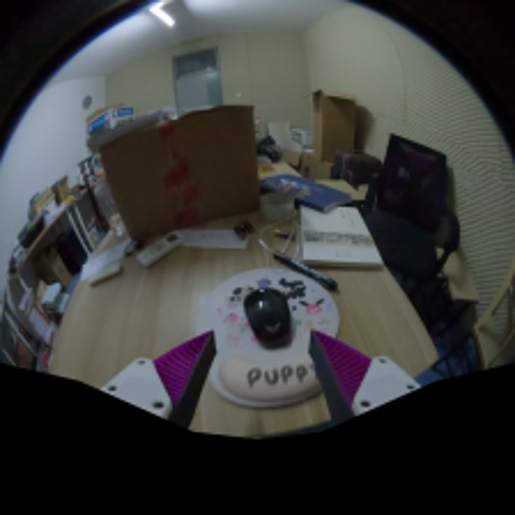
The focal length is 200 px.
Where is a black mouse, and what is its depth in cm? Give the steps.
Position in the image: (267, 309)
Opposite edges: (248, 323), (288, 313)
Apparent size = √((288 - 248)² + (323 - 313)²) = 41 px
Physical size ≈ 5.9 cm
Depth = focal length · physical size / apparent size = 200 · 5.9 / 41 = 28.8 cm
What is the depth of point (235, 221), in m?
0.558
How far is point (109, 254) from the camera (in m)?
0.509
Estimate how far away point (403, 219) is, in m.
1.048
